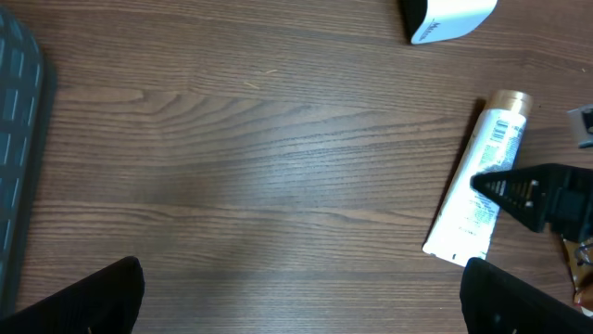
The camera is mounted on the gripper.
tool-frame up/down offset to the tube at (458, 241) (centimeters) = 16.1 down
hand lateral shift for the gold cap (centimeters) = 25.2 to the right
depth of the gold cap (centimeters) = 34.9
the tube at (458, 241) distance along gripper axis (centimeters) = 20.8
